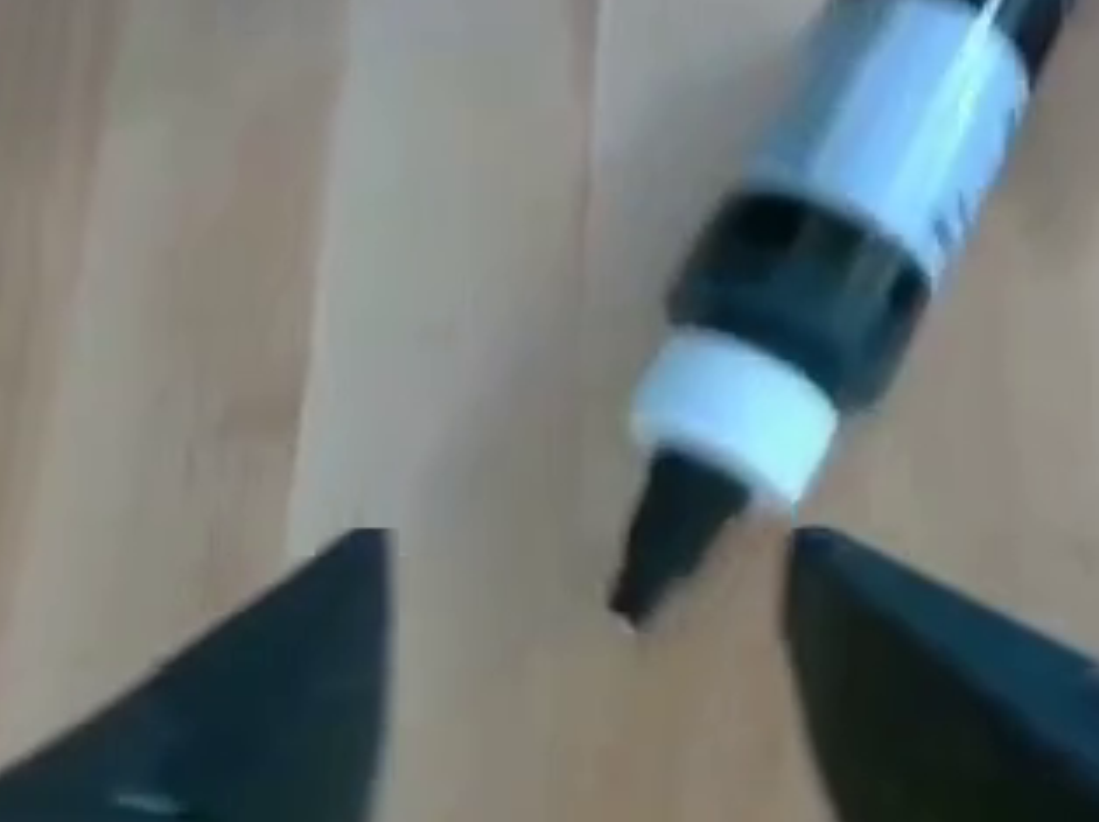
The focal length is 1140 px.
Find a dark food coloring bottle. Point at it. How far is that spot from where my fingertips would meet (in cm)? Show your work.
Where the fingertips would meet: at (618, 597), depth ≈ 10.9 cm
Dark food coloring bottle: at (827, 250), depth ≈ 15.4 cm
Forward = object depth - fingertip depth = 15.4 - 10.9 = 4.5 cm
Right of the fingertips ≈ 3.3 cm
Down from the fingertips ≈ -3.9 cm
Total distance = √(forward² + right² + down²) = √(4.5² + 3.3² + (-3.9)²) = 6.8 cm
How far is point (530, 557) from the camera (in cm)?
17.9
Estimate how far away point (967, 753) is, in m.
0.077
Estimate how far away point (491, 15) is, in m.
0.211
